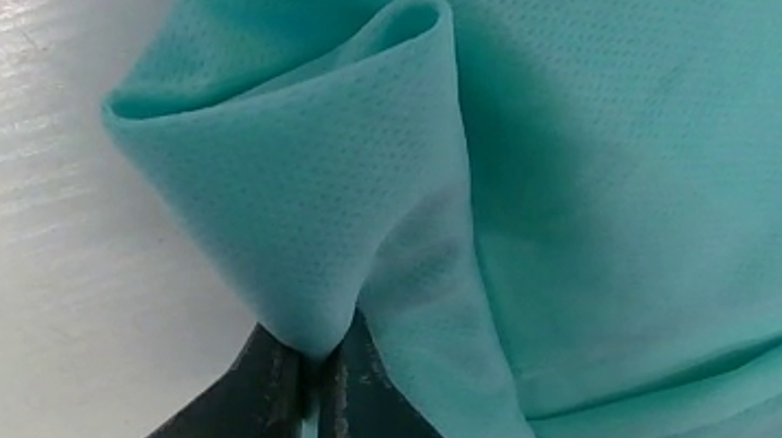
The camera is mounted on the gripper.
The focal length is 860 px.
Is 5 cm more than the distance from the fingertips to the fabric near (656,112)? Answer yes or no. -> No
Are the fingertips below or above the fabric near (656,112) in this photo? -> Below
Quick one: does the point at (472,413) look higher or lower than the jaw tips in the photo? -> Lower
